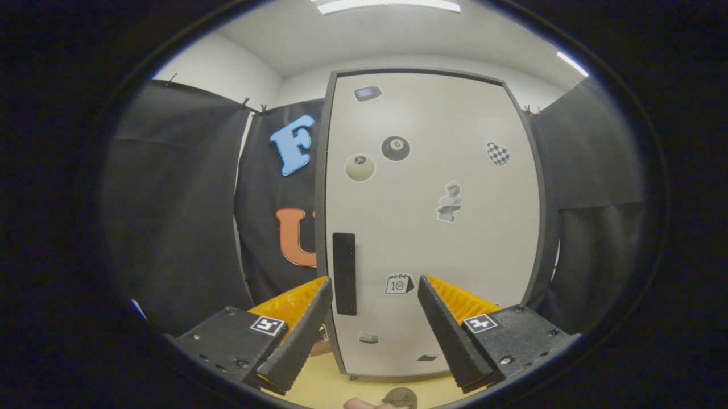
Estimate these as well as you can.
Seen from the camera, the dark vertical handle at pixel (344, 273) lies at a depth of 26.9 centimeters.
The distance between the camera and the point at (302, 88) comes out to 127.8 centimeters.
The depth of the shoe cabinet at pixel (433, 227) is 25.7 centimeters.
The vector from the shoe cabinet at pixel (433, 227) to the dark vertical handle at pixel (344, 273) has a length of 15.9 centimeters.
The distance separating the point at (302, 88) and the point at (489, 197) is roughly 182.0 centimeters.
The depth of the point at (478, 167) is 25.1 centimeters.
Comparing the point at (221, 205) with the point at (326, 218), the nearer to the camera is the point at (326, 218).
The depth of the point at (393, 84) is 28.4 centimeters.
